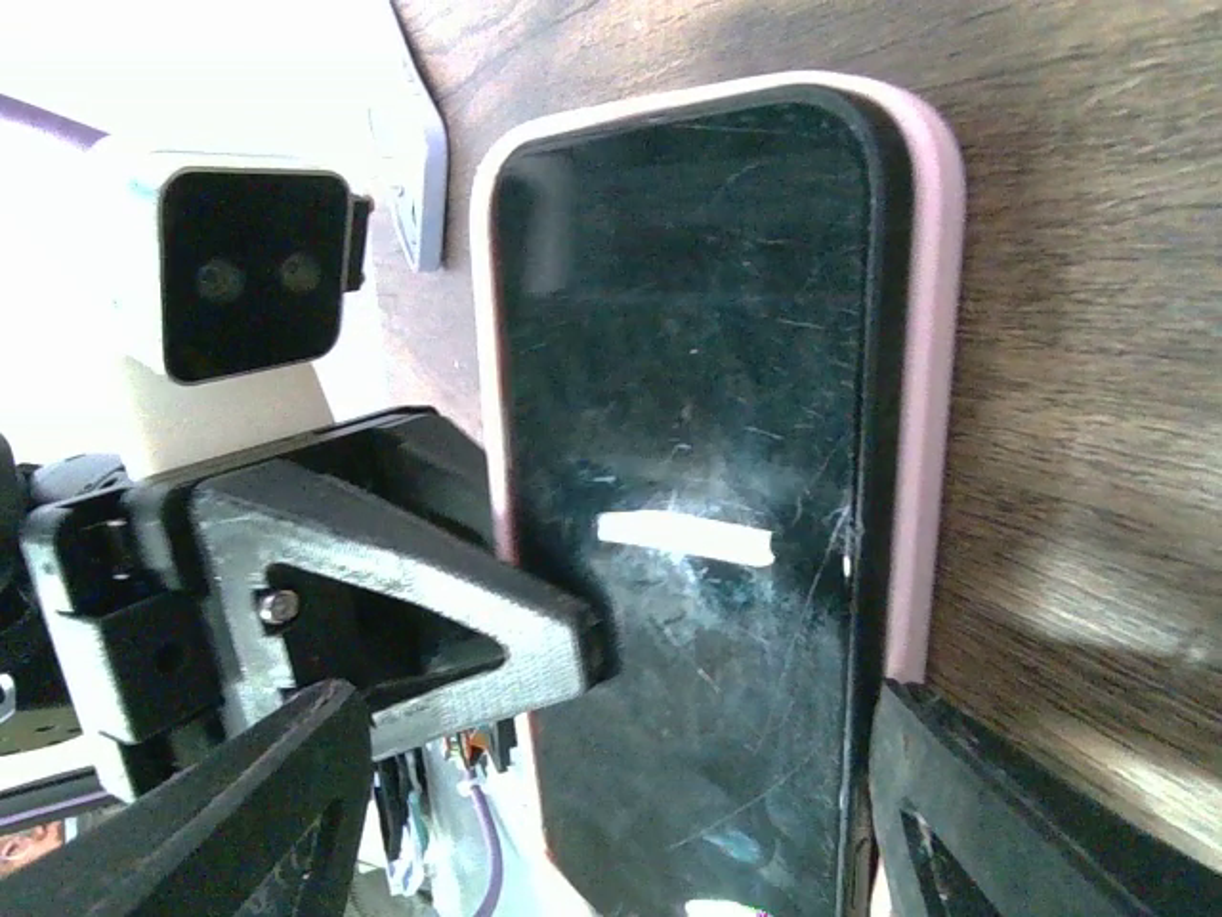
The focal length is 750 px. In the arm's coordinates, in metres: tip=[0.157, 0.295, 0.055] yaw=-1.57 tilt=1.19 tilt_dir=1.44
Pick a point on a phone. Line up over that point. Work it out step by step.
Phone: pixel (707, 421)
Spot straight below the gripper: (749, 693)
Error right in the image ≈ -0.009 m
Error up in the image ≈ 0.036 m
Image right, in the arm's axes = (cos(yaw), sin(yaw)) = (cos(-1.57), sin(-1.57)) = (0.001, -1.000)
Image up, in the arm's axes = (-sin(yaw), cos(yaw)) = (1.000, 0.001)
Move = error right × image right + error up × image up = -0.009 × (0.001, -1.000) + 0.036 × (1.000, 0.001) = (0.036, 0.009) m
Goal = tip + move = (0.157, 0.295) + (0.036, 0.009) = (0.193, 0.304) m
Length of the move = √(0.036² + 0.009²) = 0.037 m
Already lined up (within 0.02 m)? 0.037 ≥ 0.02, so no
